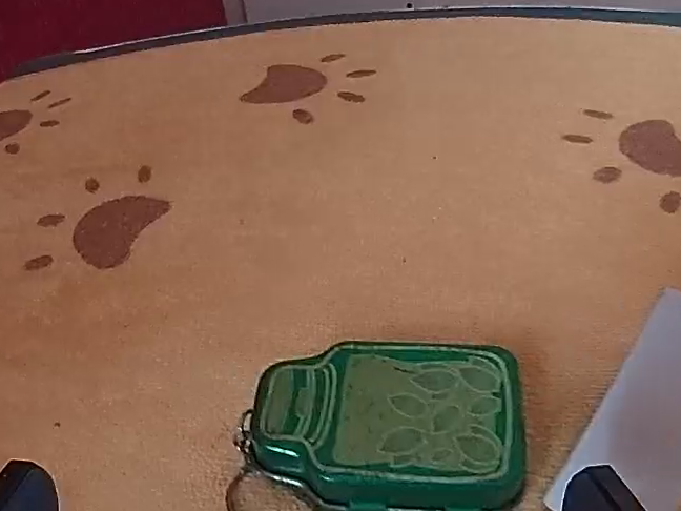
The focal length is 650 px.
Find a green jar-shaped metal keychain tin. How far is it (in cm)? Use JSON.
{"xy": [395, 426], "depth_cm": 14.2}
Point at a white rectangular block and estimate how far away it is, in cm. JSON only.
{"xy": [663, 412], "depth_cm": 12.7}
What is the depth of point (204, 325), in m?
0.199
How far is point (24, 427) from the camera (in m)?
0.181
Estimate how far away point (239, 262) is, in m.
0.217
